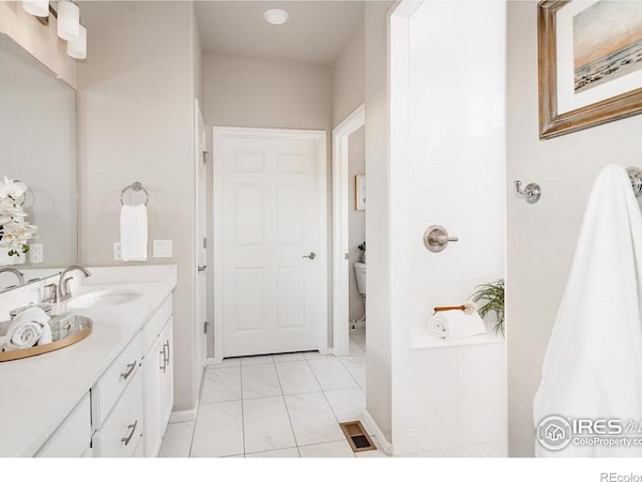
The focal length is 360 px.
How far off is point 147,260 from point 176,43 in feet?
4.41

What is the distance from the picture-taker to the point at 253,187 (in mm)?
3283

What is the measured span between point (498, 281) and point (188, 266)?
6.22 ft

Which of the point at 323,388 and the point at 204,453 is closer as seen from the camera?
the point at 204,453

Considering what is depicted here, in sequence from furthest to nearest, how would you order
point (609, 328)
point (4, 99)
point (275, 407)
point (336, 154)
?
point (336, 154) > point (275, 407) > point (4, 99) > point (609, 328)

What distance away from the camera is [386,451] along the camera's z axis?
6.13ft

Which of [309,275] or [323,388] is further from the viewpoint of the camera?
[309,275]

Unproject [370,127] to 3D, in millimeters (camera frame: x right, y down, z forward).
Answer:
(290, -658, 2094)

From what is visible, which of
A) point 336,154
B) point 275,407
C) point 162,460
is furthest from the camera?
point 336,154

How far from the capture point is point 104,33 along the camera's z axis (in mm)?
2162

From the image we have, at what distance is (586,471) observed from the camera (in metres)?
0.67

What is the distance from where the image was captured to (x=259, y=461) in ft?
2.59

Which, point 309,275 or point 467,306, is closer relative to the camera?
point 467,306

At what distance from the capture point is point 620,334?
2.04ft

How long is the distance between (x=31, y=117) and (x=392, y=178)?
1.72 metres

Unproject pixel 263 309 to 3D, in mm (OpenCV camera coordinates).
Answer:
(-530, 629, 3340)

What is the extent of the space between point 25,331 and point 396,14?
196 cm

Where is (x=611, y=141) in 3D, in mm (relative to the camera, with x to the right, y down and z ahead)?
(562, -192, 688)

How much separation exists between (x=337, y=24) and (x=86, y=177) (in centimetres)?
201

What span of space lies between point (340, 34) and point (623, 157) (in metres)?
2.60

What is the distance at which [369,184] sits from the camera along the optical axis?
2.13 m

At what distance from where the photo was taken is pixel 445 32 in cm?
203

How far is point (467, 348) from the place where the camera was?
6.24 ft
